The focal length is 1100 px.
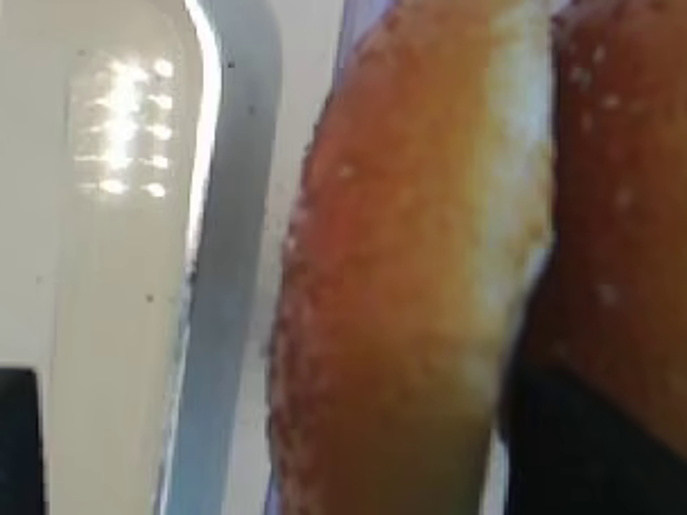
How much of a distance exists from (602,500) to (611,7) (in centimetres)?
7.1

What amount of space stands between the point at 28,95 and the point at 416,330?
5.21 inches

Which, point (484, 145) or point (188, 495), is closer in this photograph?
point (484, 145)

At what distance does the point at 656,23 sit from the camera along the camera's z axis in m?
0.133

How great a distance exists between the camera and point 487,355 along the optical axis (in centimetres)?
10.8

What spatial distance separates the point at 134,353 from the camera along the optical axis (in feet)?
0.732

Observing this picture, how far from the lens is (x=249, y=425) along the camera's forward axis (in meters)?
0.226

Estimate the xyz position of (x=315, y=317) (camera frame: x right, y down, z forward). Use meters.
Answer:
(-0.003, 0.007, 0.120)

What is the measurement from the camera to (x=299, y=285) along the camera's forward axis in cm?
12.5

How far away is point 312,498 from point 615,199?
0.049m

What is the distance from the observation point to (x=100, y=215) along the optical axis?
0.219 meters

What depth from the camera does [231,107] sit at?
8.44 inches

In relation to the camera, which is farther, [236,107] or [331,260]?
[236,107]

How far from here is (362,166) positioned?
11.9cm

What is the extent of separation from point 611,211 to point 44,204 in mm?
127

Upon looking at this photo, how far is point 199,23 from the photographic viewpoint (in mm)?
188

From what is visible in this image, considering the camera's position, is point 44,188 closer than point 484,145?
No

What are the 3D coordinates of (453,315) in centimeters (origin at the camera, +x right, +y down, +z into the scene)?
(1.1, 0.6, 10.8)

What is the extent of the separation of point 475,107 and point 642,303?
32mm

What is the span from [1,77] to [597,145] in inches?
5.10

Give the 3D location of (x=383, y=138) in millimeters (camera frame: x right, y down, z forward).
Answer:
(4, -13, 118)
